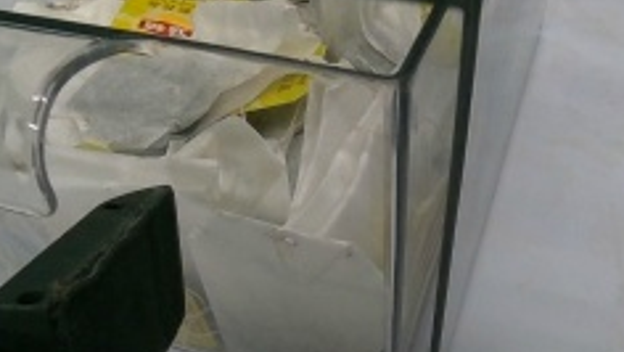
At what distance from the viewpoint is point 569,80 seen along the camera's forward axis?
0.230m

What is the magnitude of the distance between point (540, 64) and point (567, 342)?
13.3 centimetres

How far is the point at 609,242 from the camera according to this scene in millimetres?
170

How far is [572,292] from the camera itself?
15.9 cm

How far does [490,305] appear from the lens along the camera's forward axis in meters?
0.160

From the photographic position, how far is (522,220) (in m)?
0.180

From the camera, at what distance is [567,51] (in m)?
0.244

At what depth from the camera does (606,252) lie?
16.8cm

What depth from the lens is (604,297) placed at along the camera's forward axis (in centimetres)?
15.7

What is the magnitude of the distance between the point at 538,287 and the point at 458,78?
4.43 inches

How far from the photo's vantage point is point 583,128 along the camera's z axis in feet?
0.684

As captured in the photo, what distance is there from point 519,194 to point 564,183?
1.7 cm

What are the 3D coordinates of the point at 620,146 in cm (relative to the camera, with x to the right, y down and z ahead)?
(11.2, -1.1, 20.0)

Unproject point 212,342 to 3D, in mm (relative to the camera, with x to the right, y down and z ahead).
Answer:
(-26, 44, 152)

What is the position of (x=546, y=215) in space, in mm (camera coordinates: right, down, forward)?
(76, 13, 181)
